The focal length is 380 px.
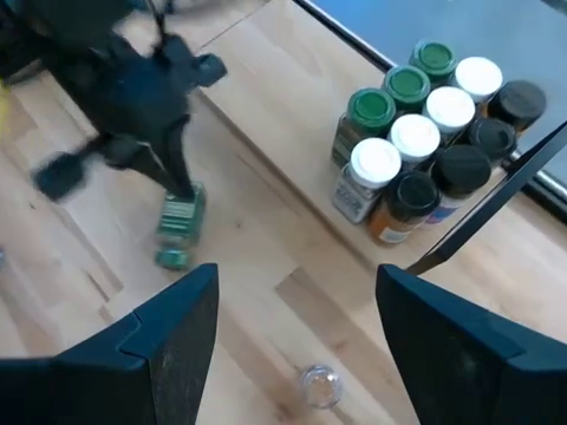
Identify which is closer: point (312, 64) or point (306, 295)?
point (306, 295)

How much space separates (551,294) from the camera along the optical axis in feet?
1.503

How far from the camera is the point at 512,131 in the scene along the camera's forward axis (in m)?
0.364

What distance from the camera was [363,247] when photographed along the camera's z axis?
1.426 feet

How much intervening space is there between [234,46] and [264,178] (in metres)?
0.195

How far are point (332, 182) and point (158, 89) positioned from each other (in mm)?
251

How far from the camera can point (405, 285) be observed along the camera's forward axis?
90 millimetres

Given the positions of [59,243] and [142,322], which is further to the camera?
[59,243]

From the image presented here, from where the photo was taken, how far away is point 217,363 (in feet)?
1.409

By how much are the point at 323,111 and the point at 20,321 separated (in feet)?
1.499

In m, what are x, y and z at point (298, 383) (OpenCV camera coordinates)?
(0.016, 0.189, 0.423)

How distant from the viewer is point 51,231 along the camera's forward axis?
1.590 ft

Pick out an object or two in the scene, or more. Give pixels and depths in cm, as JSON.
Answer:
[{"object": "fallen jar", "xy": [178, 224], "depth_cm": 44.7}]

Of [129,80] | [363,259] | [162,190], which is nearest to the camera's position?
[129,80]

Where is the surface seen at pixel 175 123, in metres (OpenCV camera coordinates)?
(-0.090, -0.074, 0.313)

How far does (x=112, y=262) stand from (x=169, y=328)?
1.479ft

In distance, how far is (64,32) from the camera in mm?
201

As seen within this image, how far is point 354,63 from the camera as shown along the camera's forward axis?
1.720 ft
